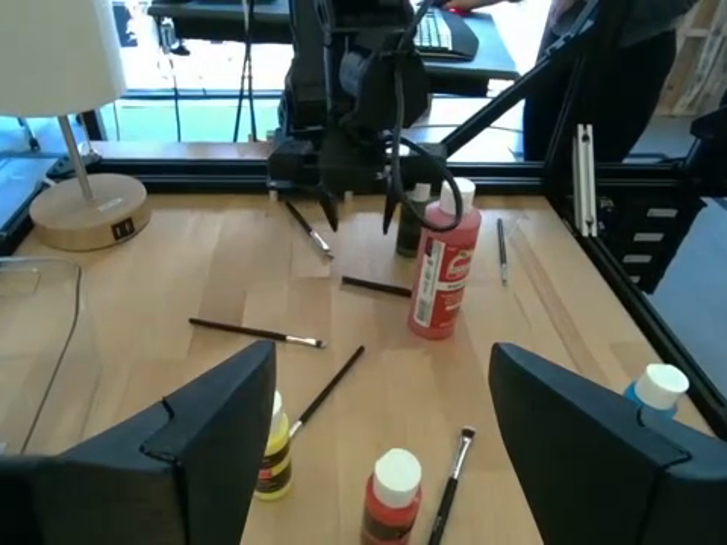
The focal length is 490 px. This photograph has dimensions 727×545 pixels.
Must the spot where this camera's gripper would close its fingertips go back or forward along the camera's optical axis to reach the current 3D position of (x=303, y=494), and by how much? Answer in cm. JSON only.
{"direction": "forward", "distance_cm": 25.6}

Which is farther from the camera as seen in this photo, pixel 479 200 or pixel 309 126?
pixel 479 200

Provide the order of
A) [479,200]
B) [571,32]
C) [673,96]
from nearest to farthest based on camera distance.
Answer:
[571,32] < [479,200] < [673,96]

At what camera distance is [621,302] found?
1.895ft

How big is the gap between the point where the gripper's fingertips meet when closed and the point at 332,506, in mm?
295

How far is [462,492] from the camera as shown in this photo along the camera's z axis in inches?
14.79

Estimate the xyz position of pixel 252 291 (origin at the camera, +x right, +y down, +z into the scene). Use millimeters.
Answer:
(-125, 21, 542)

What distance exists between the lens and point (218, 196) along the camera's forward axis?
697 millimetres

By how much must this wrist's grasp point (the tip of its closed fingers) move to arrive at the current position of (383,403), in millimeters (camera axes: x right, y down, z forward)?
(14, 96, 327)

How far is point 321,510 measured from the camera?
35.6 cm

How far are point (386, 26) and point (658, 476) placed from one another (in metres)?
0.43

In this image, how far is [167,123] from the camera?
2.55 metres

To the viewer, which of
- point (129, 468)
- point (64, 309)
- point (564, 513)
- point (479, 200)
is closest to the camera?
point (129, 468)

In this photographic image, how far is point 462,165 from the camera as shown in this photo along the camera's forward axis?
76.0 cm

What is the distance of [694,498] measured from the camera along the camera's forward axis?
5.5 centimetres

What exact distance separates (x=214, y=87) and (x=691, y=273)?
2.73 metres

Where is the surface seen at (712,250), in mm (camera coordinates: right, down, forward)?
(1571, -99, 2283)

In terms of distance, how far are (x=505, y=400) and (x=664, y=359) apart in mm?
492

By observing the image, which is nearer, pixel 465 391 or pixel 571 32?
pixel 465 391

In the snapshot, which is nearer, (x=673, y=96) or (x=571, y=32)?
(x=571, y=32)

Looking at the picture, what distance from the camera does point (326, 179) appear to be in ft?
1.52

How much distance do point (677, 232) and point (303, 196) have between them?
0.59 m

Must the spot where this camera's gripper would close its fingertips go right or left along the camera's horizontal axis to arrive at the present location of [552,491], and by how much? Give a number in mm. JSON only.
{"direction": "right", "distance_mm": 27}

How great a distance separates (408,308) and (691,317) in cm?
181.7

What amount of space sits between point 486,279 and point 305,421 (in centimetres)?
28.5

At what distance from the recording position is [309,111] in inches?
23.99

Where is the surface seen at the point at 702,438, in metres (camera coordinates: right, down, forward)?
(0.045, 0.022, 0.067)
